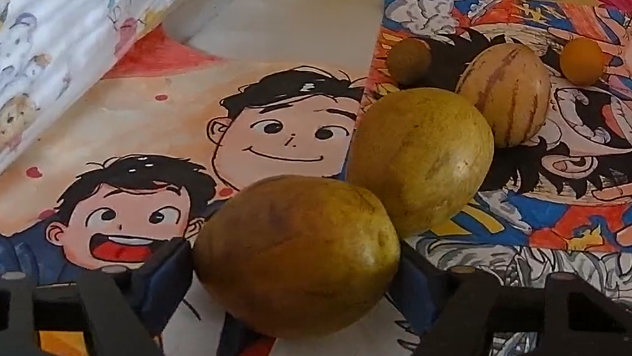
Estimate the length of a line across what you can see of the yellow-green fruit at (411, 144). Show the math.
Physical size ≈ 5.1 cm
Opposite edges: (373, 104), (467, 202)
Size in the image = √((467 − 373)² + (202 − 104)²) = 136 px
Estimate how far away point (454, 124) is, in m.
0.160
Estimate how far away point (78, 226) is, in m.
0.189
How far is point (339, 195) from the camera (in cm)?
12.6
